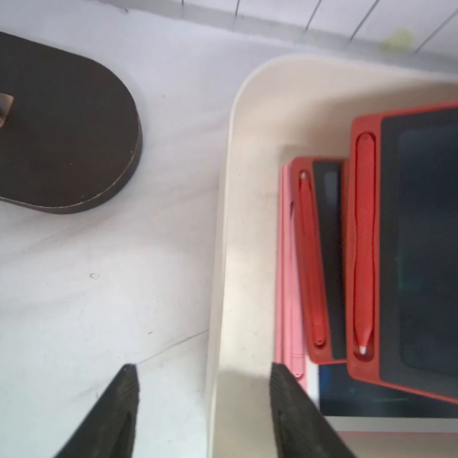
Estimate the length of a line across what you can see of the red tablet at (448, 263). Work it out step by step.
Physical span ~ 13.8 cm
Edge pixels: (448, 103), (448, 400)
Span in the image = 400 - 103 = 297 px
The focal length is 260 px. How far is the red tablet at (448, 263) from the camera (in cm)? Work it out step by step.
Depth = focal length * physical span / span in the image = 260 * 13.8 / 297 = 12.1 cm
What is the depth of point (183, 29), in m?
0.237
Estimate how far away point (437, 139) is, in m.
0.133
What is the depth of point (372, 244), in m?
0.147
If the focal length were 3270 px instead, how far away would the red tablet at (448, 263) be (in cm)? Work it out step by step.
Depth = focal length * physical span / span in the image = 3270 * 13.8 / 297 = 151.9 cm
